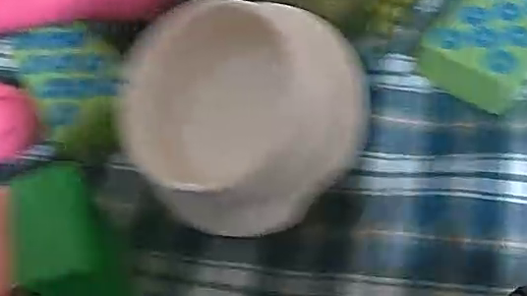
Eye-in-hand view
Can I get the width of the white cup? Answer: The real width of the white cup is roughly 0.060 m.
What's the camera's distance to the white cup? Answer: The depth of the white cup is 0.147 m.
Straight-line distance, the green block at pixel x=487, y=42 to the white cup at pixel x=241, y=100? Answer: distance from the green block at pixel x=487, y=42 to the white cup at pixel x=241, y=100 is roughly 0.078 m
What depth does the camera see the green block at pixel x=487, y=42 at? Answer: The scene depth at the green block at pixel x=487, y=42 is 0.173 m.
